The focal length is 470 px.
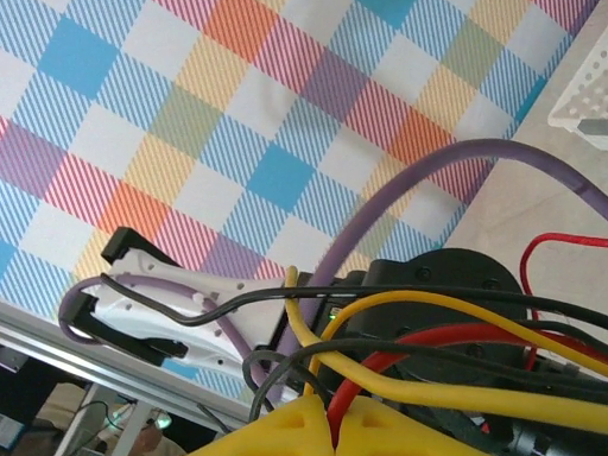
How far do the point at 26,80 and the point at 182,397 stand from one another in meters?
0.556

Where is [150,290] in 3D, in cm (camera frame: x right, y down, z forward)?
(-11.8, 4.8, 36.2)

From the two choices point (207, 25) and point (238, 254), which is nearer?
point (207, 25)

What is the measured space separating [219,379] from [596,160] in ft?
2.212

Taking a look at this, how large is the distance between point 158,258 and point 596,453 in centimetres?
33.6

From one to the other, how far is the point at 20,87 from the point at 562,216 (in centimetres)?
77.9

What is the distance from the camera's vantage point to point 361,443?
0.232ft

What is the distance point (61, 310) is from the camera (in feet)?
1.260

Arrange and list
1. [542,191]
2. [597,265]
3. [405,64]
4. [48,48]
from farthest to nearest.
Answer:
[405,64] > [48,48] > [542,191] > [597,265]

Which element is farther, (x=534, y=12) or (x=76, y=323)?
(x=534, y=12)

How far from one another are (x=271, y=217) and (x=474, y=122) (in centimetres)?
39.5

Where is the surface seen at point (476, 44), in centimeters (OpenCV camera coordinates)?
(29.6, -31.4, 79.4)

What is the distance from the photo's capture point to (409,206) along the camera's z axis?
82.8 cm

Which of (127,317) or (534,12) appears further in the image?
(534,12)

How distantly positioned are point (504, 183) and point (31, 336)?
0.791m

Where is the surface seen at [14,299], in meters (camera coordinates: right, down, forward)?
(-0.468, 0.117, 0.769)

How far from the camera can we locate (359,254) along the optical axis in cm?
83.2

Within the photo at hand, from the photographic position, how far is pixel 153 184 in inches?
30.02

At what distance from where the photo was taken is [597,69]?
1.773 feet

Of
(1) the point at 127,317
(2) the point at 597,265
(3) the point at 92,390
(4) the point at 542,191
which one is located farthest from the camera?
(3) the point at 92,390

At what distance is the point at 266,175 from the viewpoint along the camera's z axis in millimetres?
783

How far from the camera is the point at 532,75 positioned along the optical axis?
819 millimetres

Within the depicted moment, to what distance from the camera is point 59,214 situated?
75.3cm
